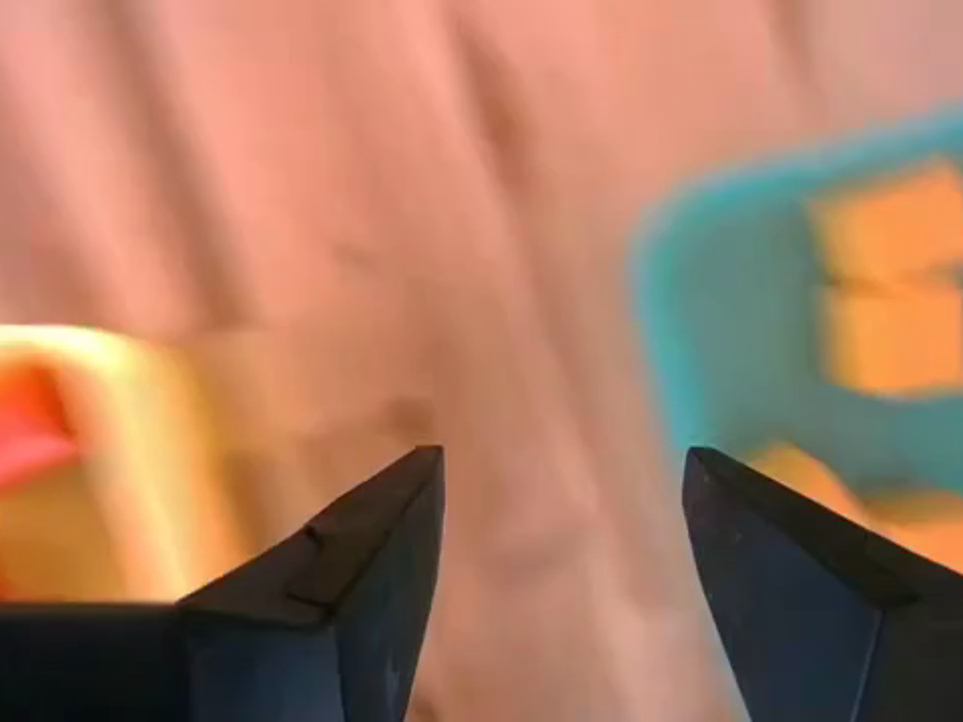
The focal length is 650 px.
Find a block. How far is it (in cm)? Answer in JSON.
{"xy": [897, 227], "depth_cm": 18.2}
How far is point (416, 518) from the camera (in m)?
0.08
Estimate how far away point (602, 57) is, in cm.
20.5
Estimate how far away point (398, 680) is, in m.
0.08
